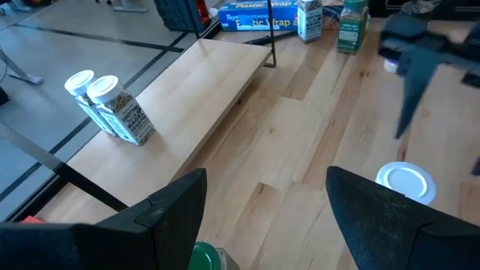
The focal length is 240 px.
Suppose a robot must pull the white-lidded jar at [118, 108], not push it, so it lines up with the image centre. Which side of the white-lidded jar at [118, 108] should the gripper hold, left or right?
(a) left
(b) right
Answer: (b)
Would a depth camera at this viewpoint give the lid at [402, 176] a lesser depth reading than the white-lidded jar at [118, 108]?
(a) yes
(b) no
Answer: (a)
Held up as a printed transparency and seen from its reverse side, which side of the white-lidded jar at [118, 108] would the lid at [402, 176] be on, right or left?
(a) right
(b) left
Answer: (b)
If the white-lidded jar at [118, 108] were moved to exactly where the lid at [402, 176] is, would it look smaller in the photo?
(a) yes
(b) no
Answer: (b)
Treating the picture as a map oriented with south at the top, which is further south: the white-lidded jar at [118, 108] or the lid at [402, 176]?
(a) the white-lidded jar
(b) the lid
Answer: (a)
